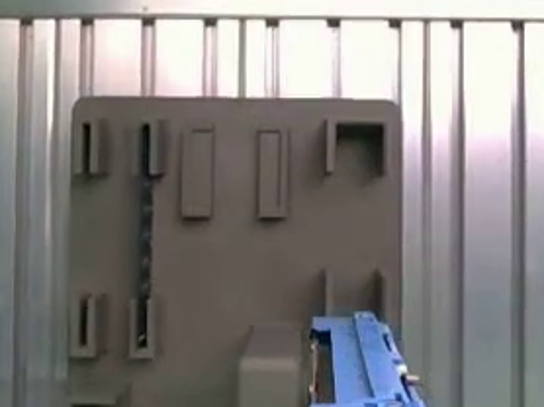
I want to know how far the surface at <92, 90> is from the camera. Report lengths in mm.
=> Around 501 mm.
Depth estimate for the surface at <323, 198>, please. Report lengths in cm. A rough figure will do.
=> It's roughly 49 cm from the lens.
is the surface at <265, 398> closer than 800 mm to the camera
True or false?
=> True.
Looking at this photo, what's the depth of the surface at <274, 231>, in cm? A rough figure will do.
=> Looks like 49 cm.
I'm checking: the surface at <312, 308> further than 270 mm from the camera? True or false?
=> True.
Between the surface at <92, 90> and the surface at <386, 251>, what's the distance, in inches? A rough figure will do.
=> The distance is about 8 in.
